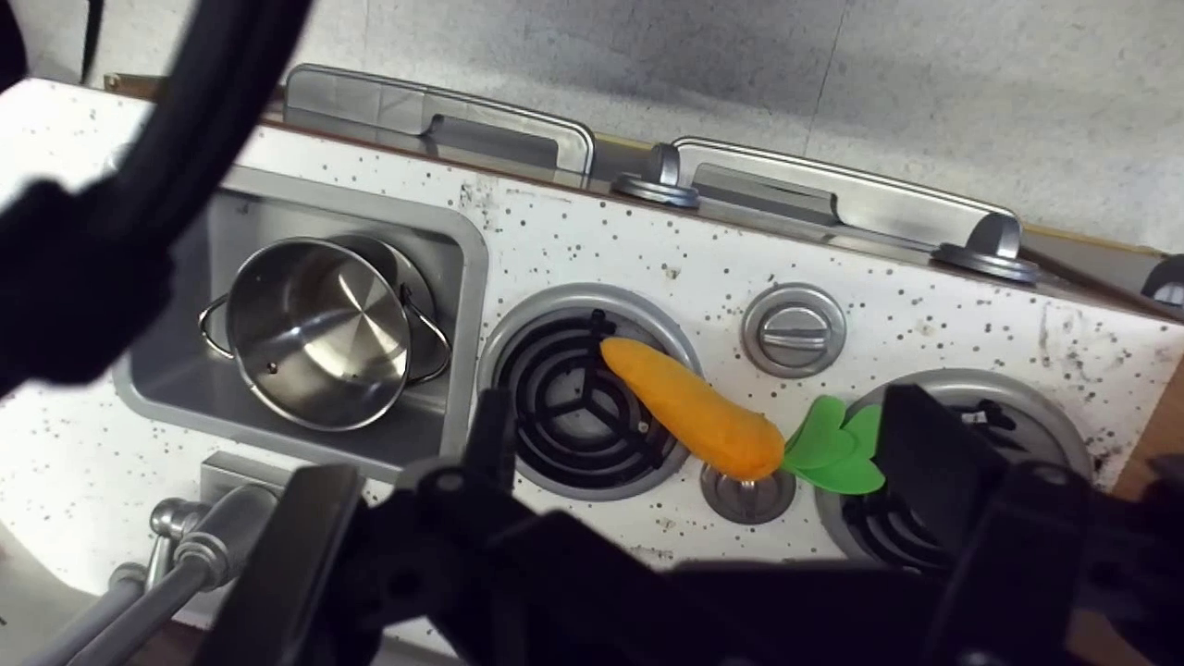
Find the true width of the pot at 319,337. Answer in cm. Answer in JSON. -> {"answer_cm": 12.4}
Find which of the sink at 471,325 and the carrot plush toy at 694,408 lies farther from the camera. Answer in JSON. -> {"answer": "sink"}
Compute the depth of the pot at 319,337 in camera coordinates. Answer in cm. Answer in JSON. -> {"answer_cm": 46.5}
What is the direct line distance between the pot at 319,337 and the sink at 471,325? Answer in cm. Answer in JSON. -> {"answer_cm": 12.8}
